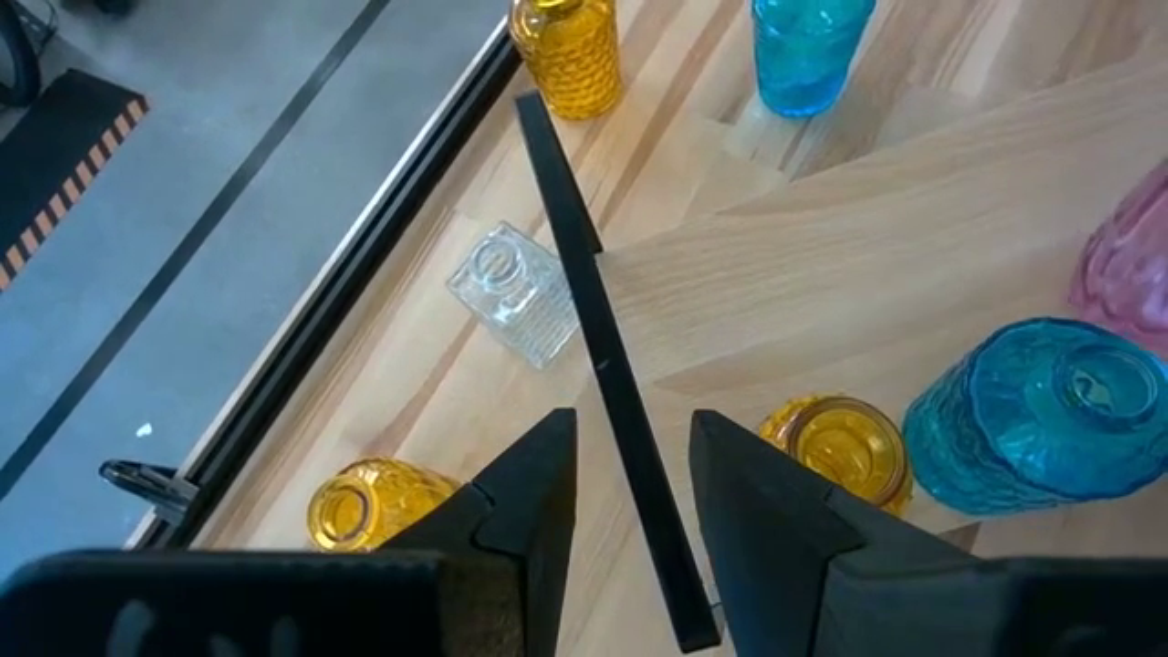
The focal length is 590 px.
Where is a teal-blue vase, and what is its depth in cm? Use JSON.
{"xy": [1035, 427], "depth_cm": 19.0}
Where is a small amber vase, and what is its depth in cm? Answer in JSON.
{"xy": [384, 493], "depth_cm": 28.5}
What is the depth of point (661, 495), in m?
0.165
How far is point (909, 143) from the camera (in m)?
0.335
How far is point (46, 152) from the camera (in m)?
1.914
